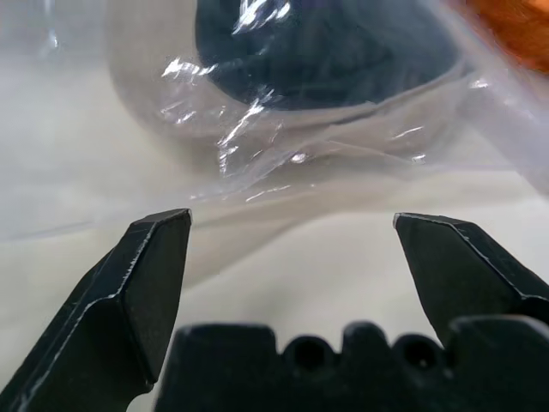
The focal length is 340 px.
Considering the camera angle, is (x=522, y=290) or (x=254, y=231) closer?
(x=522, y=290)

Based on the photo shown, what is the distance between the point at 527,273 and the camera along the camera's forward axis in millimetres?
63

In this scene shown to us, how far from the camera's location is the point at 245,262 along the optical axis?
15.6cm

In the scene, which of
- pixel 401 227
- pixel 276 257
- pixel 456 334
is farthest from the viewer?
pixel 276 257

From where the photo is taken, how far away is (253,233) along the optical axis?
162mm

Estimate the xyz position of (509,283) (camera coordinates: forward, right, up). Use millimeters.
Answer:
(60, 43, -14)

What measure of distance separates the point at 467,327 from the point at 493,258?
0.81 inches

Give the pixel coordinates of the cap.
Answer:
[326, 51]

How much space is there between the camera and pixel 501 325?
2.03 inches

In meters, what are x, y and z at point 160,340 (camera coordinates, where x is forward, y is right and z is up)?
(0.070, -0.023, -0.028)

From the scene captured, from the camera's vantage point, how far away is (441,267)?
3.11 inches

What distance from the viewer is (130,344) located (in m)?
0.061

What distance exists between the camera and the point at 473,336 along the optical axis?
52mm

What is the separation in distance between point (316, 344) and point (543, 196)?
0.232m

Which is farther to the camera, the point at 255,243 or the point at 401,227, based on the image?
the point at 255,243

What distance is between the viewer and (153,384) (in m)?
0.067

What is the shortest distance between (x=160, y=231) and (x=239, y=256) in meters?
0.083
